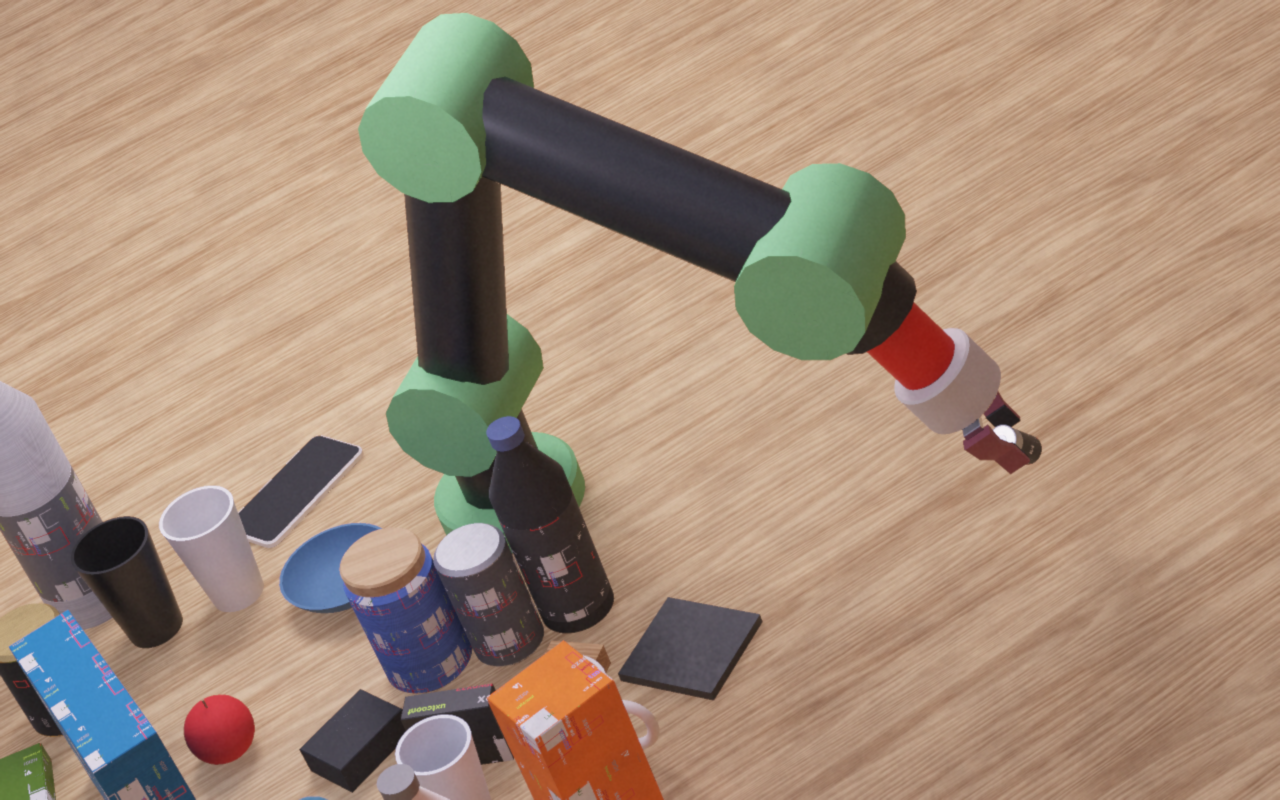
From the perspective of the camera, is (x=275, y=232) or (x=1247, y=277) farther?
(x=275, y=232)

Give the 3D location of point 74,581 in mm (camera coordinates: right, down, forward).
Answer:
(-543, 174, 2454)

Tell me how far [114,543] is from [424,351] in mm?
387

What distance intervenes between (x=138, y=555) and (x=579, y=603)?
42.7 centimetres

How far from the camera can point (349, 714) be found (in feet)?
7.363

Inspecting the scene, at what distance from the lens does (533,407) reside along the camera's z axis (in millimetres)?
2558

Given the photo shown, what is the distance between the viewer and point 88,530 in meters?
2.445

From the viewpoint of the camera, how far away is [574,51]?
3071mm

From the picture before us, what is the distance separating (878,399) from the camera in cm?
241.5

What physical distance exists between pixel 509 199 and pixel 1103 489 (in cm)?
88.9

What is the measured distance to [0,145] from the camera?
3305 mm

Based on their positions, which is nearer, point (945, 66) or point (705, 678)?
point (705, 678)

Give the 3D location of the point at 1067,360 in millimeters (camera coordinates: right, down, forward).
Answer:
(399, -37, 2381)

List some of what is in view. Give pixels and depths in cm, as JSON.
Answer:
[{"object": "box", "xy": [354, 740], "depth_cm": 221.7}]

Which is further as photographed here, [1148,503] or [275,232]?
[275,232]

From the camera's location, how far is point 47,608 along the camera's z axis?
2.351 m

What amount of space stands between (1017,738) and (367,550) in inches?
23.27

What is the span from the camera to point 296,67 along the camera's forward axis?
3.239m
